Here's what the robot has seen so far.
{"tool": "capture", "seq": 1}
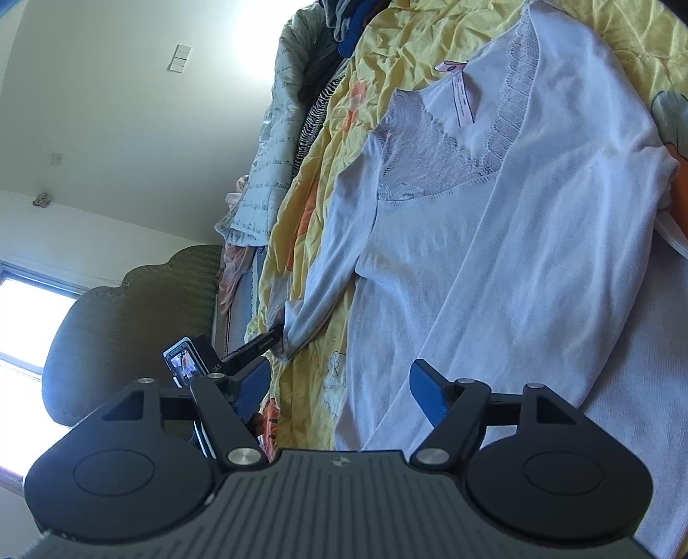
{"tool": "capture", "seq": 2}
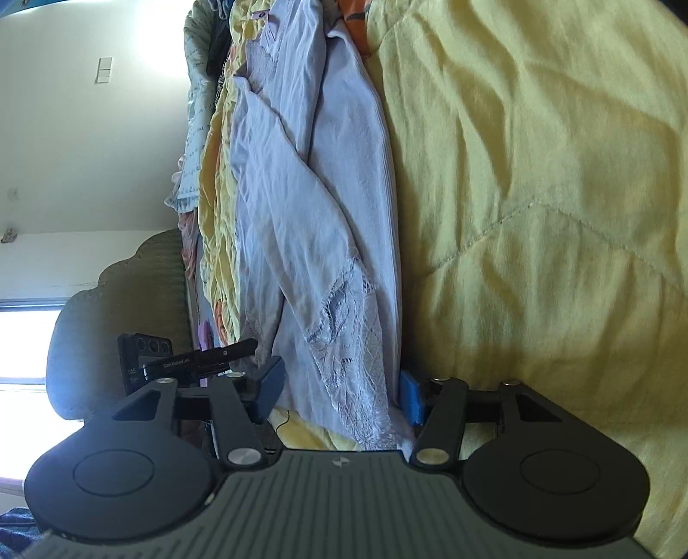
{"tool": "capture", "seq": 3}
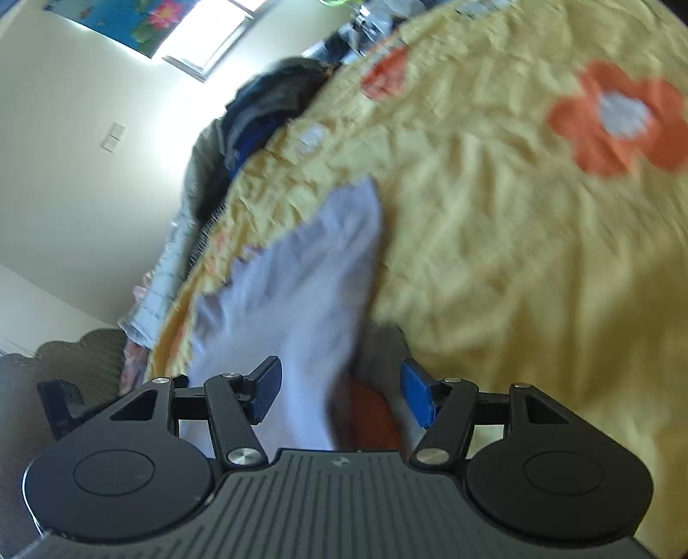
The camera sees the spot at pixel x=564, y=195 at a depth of 12 cm.
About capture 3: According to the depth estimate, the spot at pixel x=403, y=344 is 16 cm from the camera.
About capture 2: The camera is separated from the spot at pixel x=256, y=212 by 32 cm.
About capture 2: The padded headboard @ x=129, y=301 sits 150 cm from the camera.
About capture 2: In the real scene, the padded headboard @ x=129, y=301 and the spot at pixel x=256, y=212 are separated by 159 cm, point to point.
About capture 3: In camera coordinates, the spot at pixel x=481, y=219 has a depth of 15 cm.
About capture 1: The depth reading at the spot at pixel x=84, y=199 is 168 cm.
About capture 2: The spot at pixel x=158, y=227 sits 213 cm from the camera.
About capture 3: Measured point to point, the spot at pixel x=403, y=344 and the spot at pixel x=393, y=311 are 2 cm apart.
